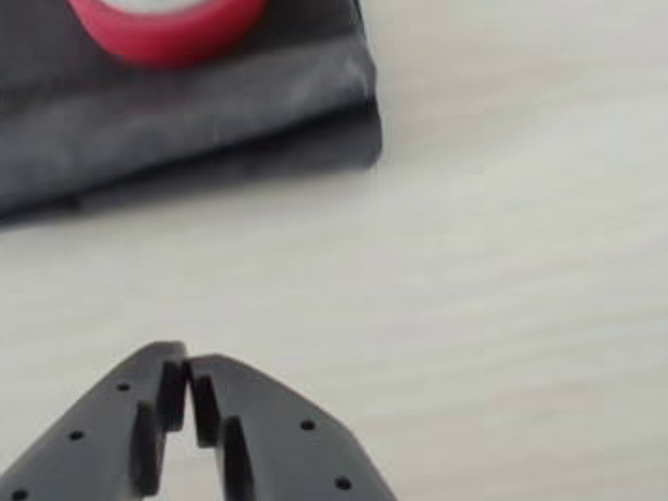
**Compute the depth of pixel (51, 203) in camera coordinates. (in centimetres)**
23.3cm

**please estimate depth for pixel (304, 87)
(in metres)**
0.232m

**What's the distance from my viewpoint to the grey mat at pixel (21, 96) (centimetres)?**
23.6cm

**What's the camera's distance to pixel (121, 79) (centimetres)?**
23.6cm

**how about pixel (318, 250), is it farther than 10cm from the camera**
yes

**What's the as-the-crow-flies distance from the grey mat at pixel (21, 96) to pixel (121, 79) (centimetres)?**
2.5cm

